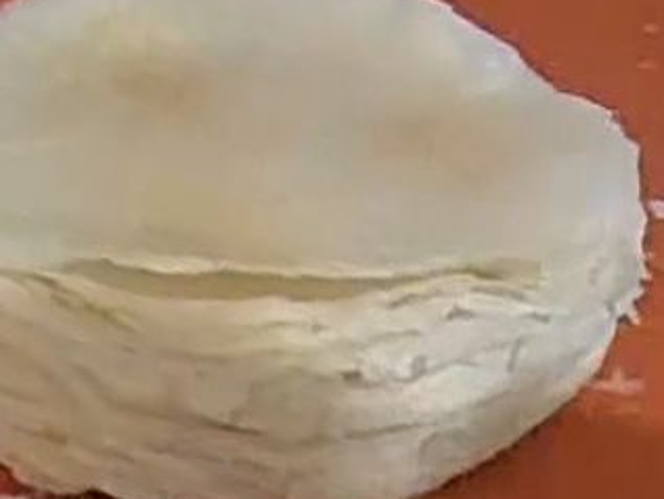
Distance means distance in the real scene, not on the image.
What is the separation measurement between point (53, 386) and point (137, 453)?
0.135 feet

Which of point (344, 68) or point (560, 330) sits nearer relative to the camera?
point (560, 330)

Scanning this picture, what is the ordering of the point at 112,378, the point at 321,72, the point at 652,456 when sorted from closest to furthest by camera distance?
the point at 112,378, the point at 652,456, the point at 321,72

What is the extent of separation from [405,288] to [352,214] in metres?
0.092

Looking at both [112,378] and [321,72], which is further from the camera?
[321,72]

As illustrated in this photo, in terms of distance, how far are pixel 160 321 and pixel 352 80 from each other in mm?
193

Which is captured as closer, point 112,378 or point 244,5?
point 112,378

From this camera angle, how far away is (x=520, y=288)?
0.593 meters

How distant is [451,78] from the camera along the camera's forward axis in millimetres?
715

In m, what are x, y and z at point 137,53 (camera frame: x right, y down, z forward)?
(-0.091, -0.091, 0.700)

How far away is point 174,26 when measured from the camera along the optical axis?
0.708 m

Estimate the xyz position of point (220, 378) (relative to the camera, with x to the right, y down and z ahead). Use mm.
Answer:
(-41, 48, 560)

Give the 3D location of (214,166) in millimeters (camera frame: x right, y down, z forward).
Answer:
(-51, -36, 662)

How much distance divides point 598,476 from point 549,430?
0.028m

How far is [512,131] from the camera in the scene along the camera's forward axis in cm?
69.1

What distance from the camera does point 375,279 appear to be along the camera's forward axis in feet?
1.852

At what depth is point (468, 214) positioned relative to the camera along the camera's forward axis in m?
0.651

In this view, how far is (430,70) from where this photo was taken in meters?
0.716

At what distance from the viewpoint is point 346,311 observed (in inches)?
22.22

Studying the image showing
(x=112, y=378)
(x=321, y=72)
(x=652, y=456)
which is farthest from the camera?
(x=321, y=72)

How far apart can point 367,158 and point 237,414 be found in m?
0.158

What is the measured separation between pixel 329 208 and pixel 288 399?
4.52 inches

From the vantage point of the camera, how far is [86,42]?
2.287ft
